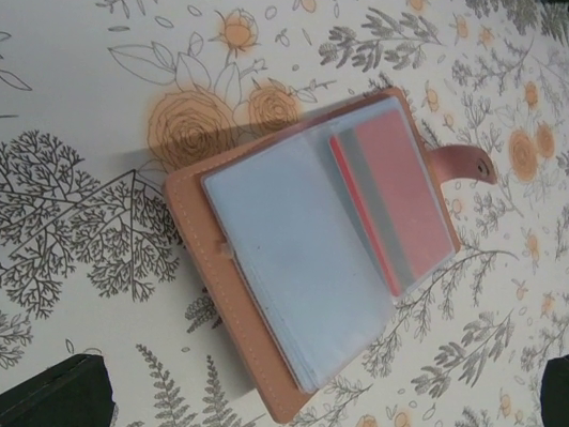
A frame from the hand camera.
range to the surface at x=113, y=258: 17 cm.
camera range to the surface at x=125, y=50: 18 cm.
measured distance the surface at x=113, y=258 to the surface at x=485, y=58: 28 cm.
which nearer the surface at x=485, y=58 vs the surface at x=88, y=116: The surface at x=88, y=116.
